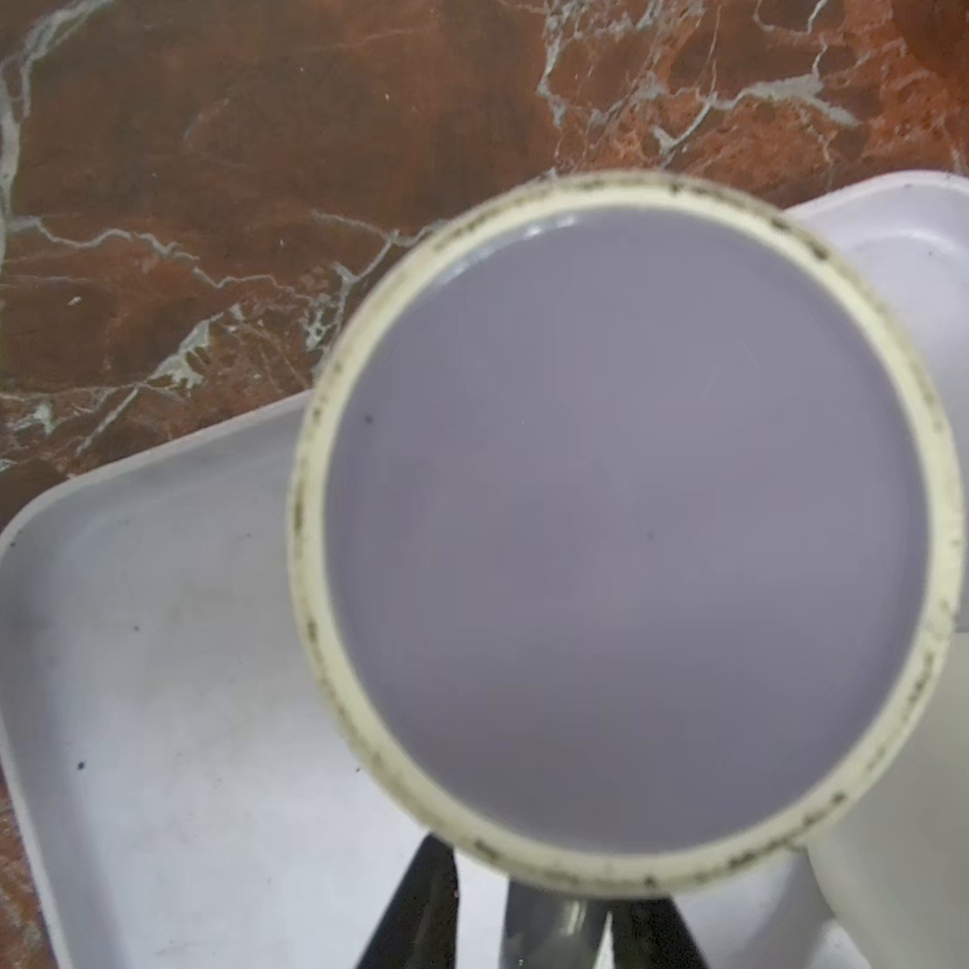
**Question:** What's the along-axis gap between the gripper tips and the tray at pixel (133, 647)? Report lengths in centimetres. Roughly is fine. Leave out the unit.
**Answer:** 7

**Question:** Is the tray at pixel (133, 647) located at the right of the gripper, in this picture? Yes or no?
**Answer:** No

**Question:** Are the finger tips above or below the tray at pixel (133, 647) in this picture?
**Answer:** Below

